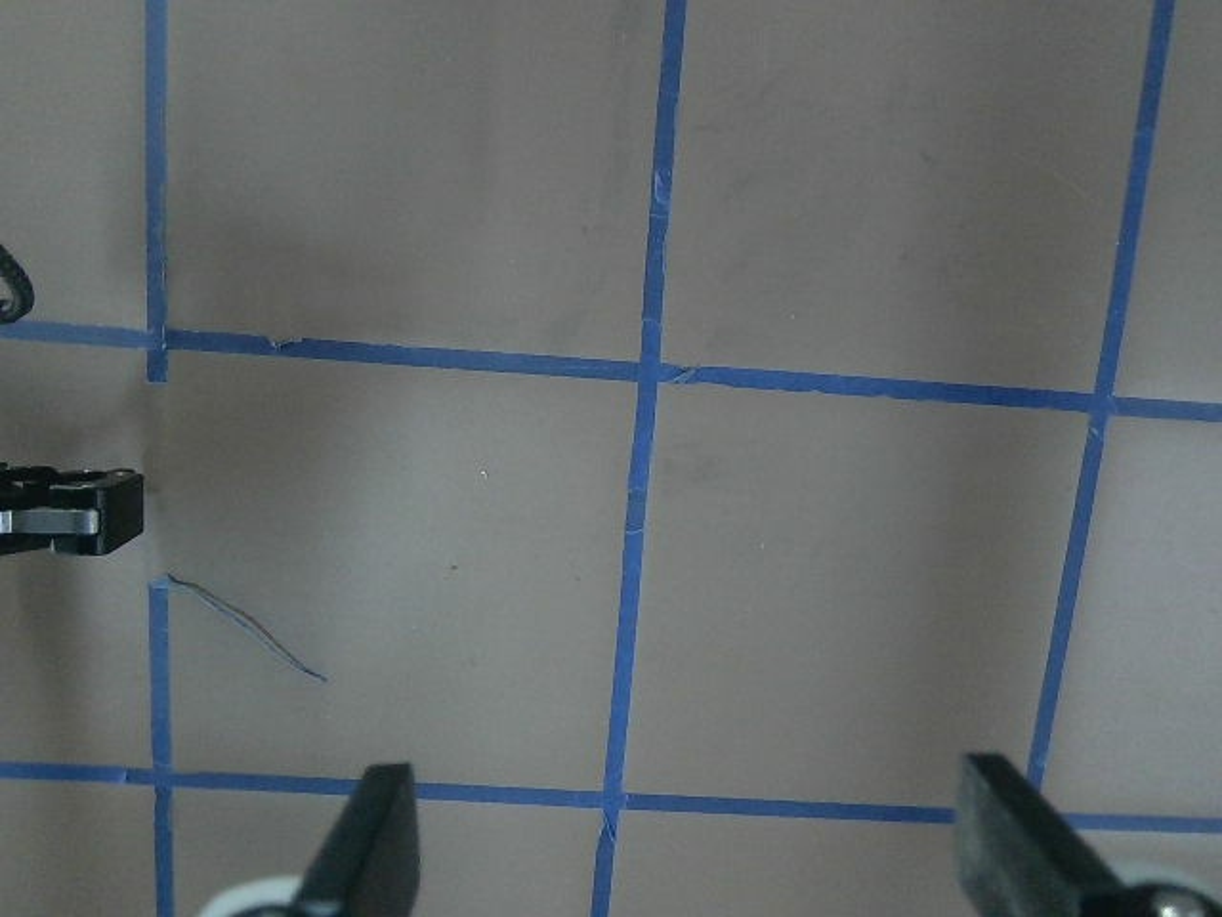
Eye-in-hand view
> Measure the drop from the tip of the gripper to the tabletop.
about 306 millimetres
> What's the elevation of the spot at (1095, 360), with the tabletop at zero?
about 0 millimetres
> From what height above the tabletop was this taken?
about 453 millimetres
